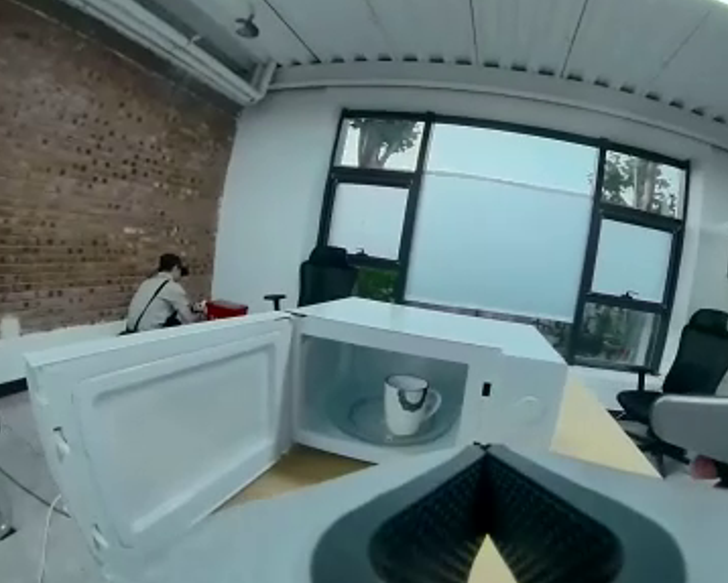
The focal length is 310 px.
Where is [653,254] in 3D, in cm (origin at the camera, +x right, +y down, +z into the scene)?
(258.4, -37.7, 196.1)

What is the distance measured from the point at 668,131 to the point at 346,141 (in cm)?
313.1

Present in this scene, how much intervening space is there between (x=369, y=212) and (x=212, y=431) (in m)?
2.857

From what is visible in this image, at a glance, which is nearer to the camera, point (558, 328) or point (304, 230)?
point (558, 328)

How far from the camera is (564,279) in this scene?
2335 millimetres

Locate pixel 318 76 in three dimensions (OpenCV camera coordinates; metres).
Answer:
(-0.573, -2.108, 2.834)

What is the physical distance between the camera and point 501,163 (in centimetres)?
253.2

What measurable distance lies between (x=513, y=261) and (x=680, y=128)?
1.977m

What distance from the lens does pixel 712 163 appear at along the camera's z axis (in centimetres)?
145.2

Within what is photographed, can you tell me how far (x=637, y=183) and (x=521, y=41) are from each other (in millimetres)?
1666

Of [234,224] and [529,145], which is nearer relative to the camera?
[529,145]

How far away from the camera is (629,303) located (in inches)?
81.42

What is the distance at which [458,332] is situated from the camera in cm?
49.2

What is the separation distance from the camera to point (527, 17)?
1465 mm

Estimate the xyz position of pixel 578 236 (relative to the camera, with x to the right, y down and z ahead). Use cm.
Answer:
(187.7, -52.7, 226.6)

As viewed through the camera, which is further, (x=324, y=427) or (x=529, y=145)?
(x=529, y=145)

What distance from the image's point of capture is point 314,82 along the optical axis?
285.3cm

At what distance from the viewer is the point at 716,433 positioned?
0.235ft

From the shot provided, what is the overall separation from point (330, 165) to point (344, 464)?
3.061 meters

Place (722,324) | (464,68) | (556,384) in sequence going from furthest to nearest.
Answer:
(464,68) → (722,324) → (556,384)

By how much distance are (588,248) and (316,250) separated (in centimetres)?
243.2

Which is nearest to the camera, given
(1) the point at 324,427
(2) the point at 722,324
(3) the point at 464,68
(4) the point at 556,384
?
(4) the point at 556,384

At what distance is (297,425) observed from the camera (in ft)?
1.769
